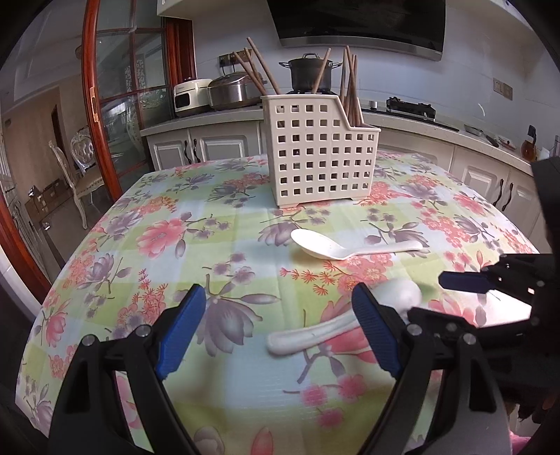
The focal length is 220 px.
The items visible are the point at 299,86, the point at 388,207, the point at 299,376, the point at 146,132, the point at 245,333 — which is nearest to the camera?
the point at 299,376

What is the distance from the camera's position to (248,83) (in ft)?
3.099

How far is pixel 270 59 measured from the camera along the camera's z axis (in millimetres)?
1046

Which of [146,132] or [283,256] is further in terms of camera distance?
[146,132]

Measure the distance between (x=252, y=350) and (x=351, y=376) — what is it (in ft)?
0.244

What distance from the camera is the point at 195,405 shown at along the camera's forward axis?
10.2cm

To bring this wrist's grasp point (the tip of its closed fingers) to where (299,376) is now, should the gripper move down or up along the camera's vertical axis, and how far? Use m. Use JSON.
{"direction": "down", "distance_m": 0.064}

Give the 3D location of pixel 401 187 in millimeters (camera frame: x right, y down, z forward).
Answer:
(224, -77, 342)

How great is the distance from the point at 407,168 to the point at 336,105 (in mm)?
312

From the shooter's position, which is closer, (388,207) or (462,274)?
(462,274)

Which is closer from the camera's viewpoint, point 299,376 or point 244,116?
point 299,376

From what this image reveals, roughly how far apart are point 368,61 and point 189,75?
4.117ft

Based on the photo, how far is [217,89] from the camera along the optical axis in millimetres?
916

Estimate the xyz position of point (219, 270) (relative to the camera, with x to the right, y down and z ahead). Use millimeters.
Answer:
(-59, 40, 207)

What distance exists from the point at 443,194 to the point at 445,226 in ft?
0.419

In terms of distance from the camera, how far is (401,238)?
0.230 meters

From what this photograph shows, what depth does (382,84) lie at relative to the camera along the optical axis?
0.918 m

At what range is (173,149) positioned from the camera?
3.303 ft

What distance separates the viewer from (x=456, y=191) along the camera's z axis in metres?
0.335

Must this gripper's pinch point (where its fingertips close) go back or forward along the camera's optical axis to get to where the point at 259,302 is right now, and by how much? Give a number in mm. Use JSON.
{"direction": "forward", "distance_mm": 45}

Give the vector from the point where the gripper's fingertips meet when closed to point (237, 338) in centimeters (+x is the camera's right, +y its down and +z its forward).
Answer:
(-3.1, 4.8, 1.8)

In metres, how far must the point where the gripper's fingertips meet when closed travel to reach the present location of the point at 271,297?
0.054

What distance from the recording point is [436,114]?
0.872m

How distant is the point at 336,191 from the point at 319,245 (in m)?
0.114

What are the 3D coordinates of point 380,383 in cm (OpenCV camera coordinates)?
(7.0, 10.5, 10.9)

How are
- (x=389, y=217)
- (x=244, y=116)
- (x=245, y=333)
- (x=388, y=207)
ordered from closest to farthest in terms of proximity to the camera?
(x=245, y=333) → (x=389, y=217) → (x=388, y=207) → (x=244, y=116)

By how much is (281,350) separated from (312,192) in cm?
20.6
